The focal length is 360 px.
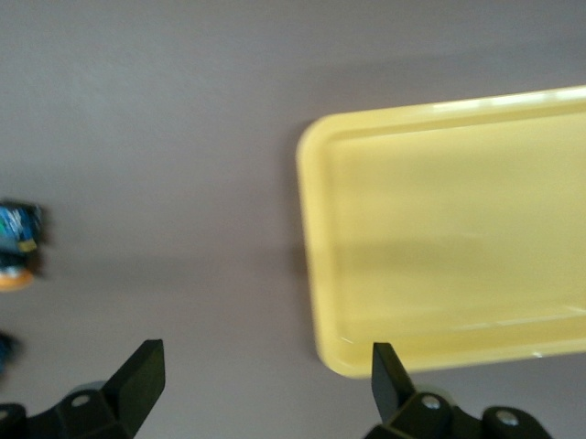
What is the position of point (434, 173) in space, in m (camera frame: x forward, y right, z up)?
(0.337, 0.133, 0.045)

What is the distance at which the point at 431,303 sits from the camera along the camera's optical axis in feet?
1.22

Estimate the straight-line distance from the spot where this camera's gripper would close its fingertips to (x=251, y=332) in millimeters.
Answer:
225

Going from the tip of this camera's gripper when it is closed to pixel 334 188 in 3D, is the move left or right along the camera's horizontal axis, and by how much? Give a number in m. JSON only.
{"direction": "right", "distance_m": 0.048}

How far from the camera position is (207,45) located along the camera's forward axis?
11.96 inches

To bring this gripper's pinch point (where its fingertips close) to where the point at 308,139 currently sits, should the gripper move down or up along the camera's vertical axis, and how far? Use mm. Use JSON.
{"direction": "up", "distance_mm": 130}

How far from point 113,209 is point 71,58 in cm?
13.6

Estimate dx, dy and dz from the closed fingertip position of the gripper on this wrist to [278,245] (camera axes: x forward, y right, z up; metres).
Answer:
(0.189, -0.006, 0.035)

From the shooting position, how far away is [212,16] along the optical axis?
0.977 ft

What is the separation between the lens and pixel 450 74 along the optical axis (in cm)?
31.3

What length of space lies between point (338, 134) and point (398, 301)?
0.610 ft

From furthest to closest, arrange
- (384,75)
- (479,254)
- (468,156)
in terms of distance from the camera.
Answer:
(479,254)
(468,156)
(384,75)

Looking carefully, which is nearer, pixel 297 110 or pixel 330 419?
pixel 297 110

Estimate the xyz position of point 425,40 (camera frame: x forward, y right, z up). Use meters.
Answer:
(0.305, 0.113, 0.157)

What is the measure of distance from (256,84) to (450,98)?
174 mm

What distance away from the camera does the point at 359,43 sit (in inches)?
12.02

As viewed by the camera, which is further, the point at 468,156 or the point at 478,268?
the point at 478,268

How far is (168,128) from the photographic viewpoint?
1.054ft

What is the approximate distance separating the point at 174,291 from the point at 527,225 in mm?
363

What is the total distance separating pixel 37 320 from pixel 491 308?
480mm

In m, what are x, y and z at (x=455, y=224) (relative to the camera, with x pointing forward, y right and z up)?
(0.350, 0.159, -0.004)

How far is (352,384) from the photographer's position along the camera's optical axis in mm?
397

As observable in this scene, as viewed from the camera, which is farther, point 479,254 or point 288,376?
point 288,376

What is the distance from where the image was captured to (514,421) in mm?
93

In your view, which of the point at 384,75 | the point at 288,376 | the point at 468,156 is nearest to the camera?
the point at 384,75

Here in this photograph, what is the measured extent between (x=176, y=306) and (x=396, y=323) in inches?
9.21

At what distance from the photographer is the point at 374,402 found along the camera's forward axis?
404 mm
